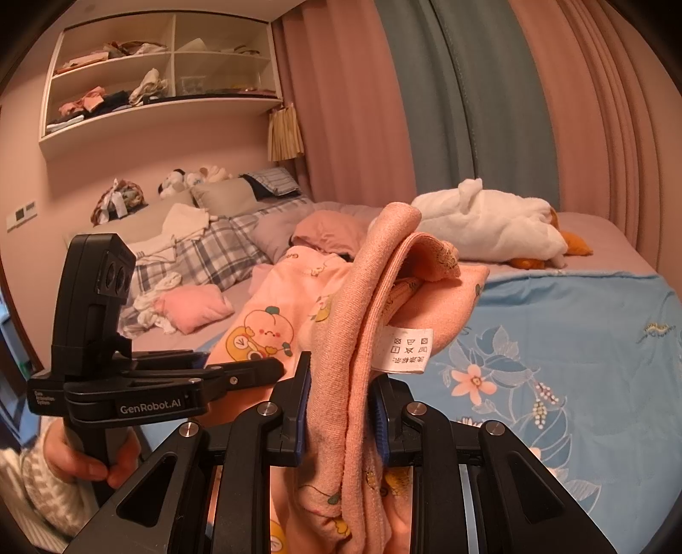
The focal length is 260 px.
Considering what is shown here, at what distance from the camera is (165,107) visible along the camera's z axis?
2.957 ft

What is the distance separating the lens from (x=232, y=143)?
1.456 meters

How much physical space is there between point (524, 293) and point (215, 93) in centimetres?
173.2

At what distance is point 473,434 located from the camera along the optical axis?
0.068 metres

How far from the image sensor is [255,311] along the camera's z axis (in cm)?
17.9

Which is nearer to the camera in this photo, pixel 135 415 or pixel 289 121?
pixel 135 415

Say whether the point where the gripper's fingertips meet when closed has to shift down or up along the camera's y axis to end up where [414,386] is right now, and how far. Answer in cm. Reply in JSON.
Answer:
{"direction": "down", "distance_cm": 11.1}

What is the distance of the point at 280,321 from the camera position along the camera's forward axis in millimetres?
179

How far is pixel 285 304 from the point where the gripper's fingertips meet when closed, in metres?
0.075

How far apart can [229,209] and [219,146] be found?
1.823ft

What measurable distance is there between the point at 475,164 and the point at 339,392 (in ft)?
4.353

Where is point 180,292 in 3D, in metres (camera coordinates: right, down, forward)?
(-0.539, -0.001, 0.770)

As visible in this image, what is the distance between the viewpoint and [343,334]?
84 mm

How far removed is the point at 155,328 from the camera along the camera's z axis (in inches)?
30.25

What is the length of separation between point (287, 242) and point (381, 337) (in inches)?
41.45

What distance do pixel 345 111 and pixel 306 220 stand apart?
0.932 m

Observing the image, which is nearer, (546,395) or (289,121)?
(546,395)

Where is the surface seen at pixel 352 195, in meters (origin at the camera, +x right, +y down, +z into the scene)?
(0.069, -0.600, 1.559)

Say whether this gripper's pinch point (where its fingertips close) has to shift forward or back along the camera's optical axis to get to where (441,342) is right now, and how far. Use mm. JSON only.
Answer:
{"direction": "back", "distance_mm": 26}

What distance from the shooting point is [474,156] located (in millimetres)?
1032

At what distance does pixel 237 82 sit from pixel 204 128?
39.5cm

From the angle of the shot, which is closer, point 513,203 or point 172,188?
point 513,203

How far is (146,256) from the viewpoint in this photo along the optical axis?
857 mm

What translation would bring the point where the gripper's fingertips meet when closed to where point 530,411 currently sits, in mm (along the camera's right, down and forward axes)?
(265, 129, 144)

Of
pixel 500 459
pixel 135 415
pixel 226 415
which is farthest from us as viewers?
pixel 226 415

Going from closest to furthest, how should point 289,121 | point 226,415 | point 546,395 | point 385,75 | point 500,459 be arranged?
1. point 500,459
2. point 226,415
3. point 546,395
4. point 385,75
5. point 289,121

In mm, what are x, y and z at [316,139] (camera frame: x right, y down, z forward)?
(-161, -1001, 1510)
